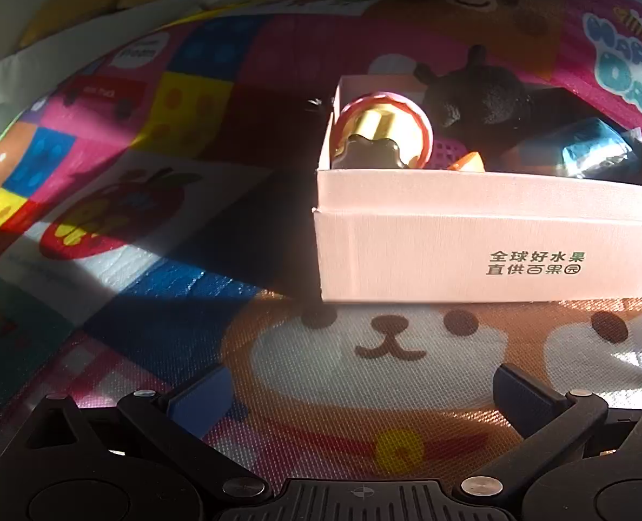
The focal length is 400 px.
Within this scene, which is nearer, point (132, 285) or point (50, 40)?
point (132, 285)

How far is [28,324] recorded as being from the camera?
0.18 meters

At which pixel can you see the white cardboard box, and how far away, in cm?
(496, 249), 15.9 cm

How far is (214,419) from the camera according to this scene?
120mm

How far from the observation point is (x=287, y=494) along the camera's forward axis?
61 millimetres

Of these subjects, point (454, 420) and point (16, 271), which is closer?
point (454, 420)

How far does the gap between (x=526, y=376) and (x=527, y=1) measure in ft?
1.28

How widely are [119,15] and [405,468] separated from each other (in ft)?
3.69

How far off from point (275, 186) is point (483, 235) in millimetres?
175

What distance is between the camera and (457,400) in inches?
5.56

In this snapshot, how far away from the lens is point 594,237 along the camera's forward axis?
0.491 ft

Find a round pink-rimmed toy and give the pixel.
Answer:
(382,130)

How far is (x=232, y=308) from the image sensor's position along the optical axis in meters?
0.19

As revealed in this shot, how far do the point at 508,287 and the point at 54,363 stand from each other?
217 mm

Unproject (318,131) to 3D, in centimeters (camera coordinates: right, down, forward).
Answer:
(-0.4, -11.4, 34.5)

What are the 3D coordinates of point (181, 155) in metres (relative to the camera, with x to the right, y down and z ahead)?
(-0.135, -0.101, 0.365)

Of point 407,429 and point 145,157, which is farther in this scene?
point 145,157

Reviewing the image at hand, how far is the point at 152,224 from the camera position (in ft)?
0.85

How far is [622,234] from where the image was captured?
0.480 ft
